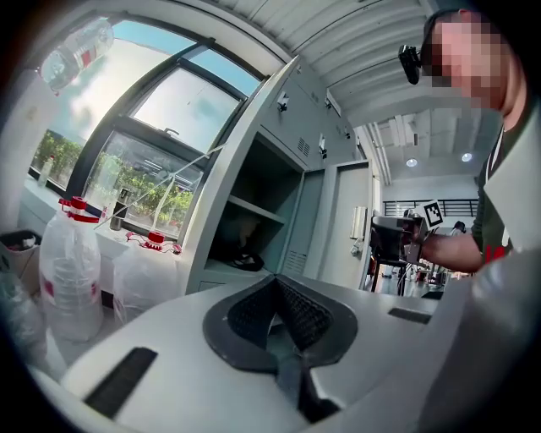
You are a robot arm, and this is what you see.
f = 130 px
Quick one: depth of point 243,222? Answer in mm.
542

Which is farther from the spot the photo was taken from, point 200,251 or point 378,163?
point 378,163

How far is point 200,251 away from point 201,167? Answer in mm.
848

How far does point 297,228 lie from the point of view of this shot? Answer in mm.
462

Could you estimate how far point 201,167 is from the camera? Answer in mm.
877

